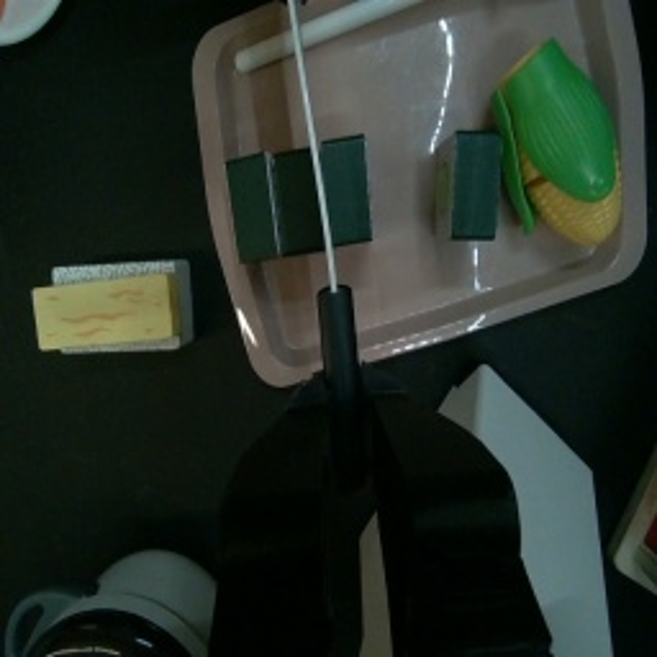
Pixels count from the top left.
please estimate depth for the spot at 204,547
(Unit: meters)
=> 0.252m
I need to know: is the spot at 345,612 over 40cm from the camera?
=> no
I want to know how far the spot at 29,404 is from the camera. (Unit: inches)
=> 9.9in
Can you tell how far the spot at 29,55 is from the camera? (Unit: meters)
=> 0.233m
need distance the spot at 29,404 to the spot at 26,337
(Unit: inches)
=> 1.3in
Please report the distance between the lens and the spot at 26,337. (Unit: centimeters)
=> 24.7cm
